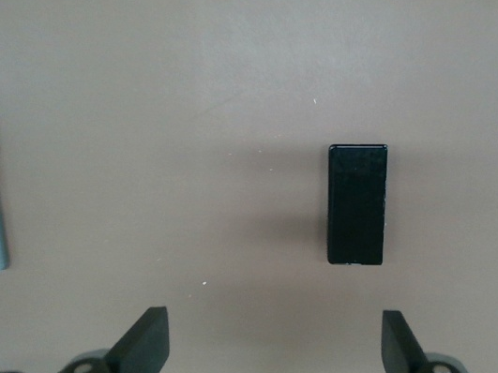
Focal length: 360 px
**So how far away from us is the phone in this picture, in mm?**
444

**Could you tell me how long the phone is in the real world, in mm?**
155

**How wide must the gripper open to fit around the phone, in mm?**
69

